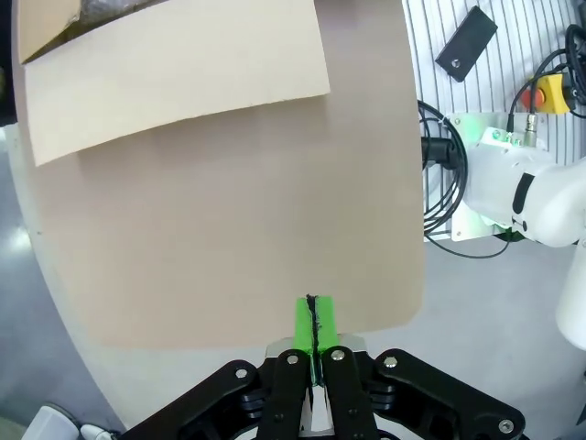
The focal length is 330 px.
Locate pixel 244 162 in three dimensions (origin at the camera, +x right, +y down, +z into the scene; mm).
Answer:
(-60, -78, 413)

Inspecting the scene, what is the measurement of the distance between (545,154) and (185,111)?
498 millimetres

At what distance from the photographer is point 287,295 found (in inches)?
18.69

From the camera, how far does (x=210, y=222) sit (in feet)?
1.441

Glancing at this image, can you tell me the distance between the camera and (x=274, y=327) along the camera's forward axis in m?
0.494

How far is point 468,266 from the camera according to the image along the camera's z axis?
1.322m

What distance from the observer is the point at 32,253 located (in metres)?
1.440

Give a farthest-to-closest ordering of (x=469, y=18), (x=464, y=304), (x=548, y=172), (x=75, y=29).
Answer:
1. (x=464, y=304)
2. (x=469, y=18)
3. (x=548, y=172)
4. (x=75, y=29)

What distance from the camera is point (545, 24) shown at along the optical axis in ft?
1.448

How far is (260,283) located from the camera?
0.469 metres

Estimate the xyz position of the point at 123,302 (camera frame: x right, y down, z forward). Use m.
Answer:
(-0.276, 0.127, 0.486)

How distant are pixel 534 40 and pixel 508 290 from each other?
1282 mm

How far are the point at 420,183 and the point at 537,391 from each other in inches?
95.33

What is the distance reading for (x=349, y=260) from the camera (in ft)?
1.496

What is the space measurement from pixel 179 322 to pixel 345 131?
37.9 cm

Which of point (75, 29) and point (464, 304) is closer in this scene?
point (75, 29)

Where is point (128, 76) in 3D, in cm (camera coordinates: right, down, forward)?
(-15.8, -14.4, 27.3)

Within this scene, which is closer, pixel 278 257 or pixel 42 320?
pixel 278 257

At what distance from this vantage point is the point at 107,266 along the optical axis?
465mm

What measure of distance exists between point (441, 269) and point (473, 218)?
2.760 ft

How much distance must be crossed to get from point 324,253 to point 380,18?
321mm

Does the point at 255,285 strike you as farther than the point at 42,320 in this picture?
No

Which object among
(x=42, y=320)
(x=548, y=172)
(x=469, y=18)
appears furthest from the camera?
(x=42, y=320)
